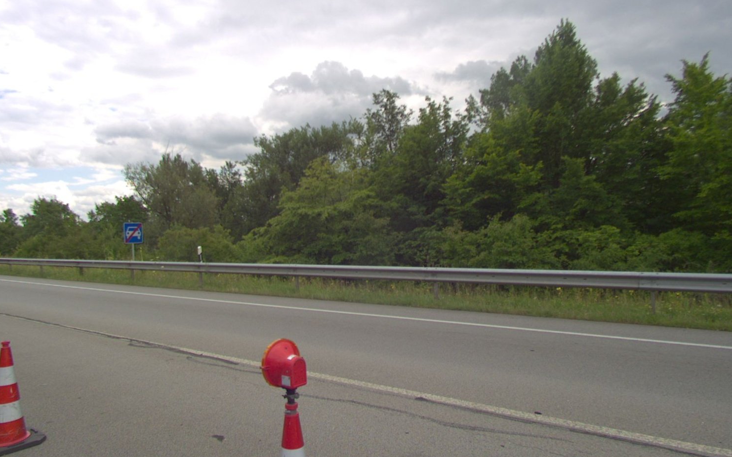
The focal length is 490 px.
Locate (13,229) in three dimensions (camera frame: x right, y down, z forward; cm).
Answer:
(-4259, 12, 5587)

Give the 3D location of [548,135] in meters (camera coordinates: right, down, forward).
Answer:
(5.79, -2.87, 16.46)

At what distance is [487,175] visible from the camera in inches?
631

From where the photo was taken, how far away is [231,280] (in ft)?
51.3

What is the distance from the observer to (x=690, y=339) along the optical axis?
7.16m

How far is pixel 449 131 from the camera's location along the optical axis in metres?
19.4

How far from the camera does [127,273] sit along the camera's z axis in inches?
681

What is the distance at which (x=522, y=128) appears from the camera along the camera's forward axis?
52.5ft

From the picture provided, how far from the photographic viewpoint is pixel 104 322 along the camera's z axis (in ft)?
29.6

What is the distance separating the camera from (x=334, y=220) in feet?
58.6

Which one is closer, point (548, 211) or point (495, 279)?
point (495, 279)

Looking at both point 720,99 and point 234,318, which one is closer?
point 234,318

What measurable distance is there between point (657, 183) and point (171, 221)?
137 ft

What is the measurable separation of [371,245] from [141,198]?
123ft

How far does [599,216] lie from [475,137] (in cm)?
530

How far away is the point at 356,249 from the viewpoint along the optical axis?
16.8m

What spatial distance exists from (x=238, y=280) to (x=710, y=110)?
1407cm

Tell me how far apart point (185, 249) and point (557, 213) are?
606 inches

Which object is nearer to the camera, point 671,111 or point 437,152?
point 671,111

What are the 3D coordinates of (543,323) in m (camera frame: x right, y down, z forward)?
(2.92, 1.55, 8.47)

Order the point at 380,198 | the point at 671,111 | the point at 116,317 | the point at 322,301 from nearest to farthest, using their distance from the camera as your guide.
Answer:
the point at 116,317 → the point at 322,301 → the point at 671,111 → the point at 380,198

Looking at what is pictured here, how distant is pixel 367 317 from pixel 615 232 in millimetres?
8264

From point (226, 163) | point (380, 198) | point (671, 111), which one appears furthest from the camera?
point (226, 163)
